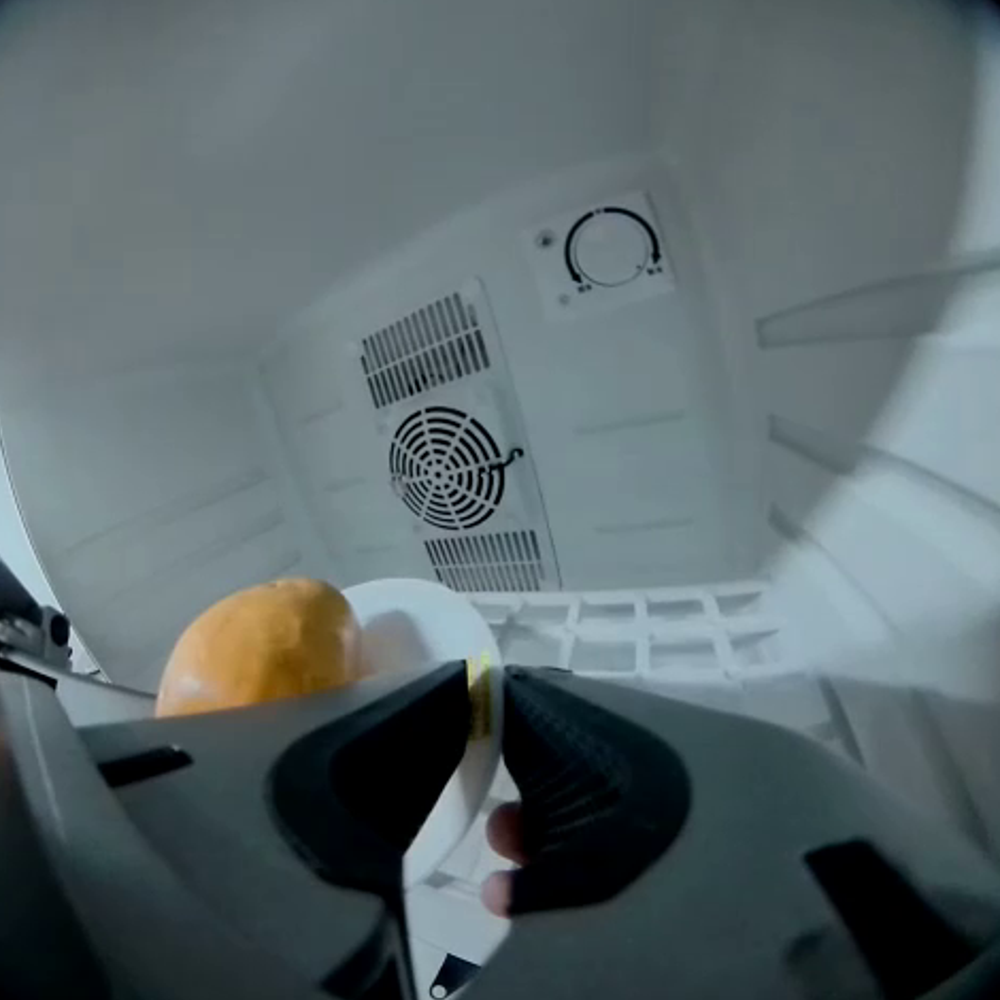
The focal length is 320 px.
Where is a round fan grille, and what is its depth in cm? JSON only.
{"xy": [445, 456], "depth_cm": 18.5}
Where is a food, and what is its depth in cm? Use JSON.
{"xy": [290, 637], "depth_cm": 10.6}
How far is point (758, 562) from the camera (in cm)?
13.4
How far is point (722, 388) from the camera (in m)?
0.12
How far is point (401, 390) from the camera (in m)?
0.20
